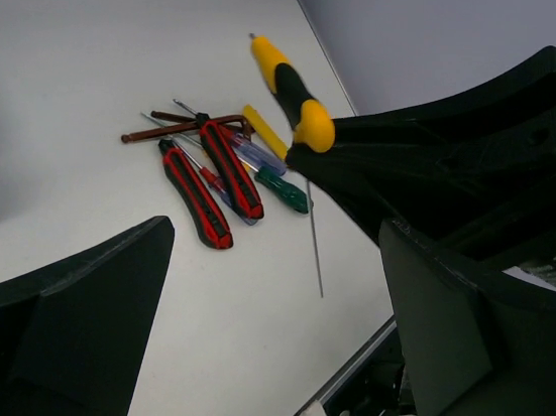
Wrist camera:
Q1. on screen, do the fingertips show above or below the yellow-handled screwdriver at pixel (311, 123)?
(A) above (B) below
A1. (B) below

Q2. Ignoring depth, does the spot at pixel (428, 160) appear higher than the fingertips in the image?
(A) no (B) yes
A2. (B) yes

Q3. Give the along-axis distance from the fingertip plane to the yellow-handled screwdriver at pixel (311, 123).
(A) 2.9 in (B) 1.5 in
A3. (B) 1.5 in

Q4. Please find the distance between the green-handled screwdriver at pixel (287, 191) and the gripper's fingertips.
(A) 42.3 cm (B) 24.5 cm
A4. (A) 42.3 cm

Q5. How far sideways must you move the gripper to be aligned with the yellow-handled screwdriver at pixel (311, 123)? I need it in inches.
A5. Right: 0.5 in.

